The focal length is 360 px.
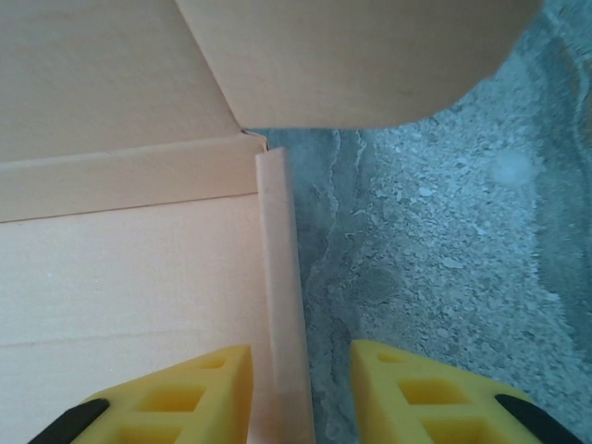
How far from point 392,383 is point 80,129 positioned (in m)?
0.081

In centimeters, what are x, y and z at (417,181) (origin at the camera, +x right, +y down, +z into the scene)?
(3.7, -1.3, 11.1)

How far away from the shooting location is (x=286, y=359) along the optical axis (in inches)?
3.10

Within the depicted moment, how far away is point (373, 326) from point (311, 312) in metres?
0.019

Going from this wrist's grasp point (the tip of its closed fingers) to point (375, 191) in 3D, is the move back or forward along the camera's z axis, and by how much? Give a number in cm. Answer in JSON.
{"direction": "forward", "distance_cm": 1.9}

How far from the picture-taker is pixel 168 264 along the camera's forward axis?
0.369 feet

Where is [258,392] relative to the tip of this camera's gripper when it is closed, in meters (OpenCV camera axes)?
(-0.013, 0.015, 0.013)

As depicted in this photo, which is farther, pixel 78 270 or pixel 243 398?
pixel 78 270

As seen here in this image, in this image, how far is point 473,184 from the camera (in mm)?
110

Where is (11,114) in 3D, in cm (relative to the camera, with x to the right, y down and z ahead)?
(-5.6, -2.1, 7.0)

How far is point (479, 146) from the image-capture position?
0.364 ft

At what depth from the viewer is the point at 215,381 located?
0.231 ft

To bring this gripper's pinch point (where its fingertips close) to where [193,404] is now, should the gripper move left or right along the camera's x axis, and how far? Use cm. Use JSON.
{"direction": "left", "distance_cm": 2.2}

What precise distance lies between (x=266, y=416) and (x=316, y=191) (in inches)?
2.71

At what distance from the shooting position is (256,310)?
10.9 centimetres

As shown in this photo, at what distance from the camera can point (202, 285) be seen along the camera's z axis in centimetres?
11.1

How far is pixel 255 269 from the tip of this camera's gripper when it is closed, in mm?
30

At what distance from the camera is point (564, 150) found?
108mm

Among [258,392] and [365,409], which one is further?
[258,392]

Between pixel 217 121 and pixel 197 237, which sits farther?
pixel 197 237

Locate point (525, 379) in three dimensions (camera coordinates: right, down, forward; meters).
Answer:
(0.065, 0.045, 0.102)

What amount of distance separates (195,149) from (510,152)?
93 millimetres

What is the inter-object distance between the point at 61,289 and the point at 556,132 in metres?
0.163

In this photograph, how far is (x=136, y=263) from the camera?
0.373ft

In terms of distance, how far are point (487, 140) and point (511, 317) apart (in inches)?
2.12
